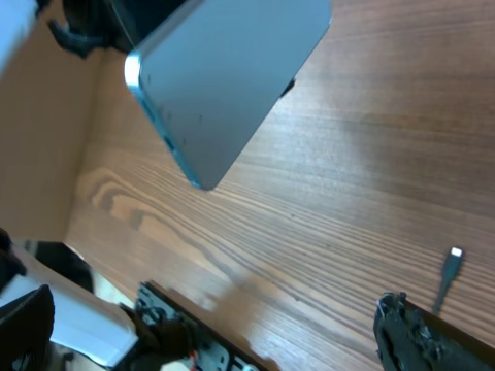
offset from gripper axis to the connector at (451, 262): 235 millimeters right / 138 millimeters down
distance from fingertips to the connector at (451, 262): 338 millimeters
